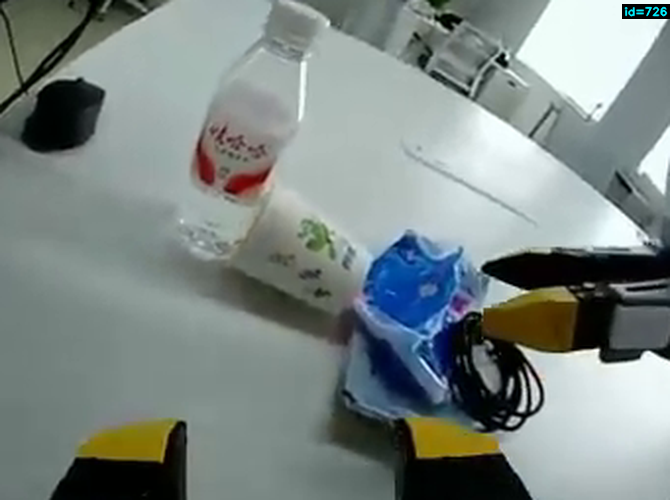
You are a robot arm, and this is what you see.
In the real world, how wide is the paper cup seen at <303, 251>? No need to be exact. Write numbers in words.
Six centimetres.
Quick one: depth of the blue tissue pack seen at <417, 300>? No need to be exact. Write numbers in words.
Thirty-one centimetres.
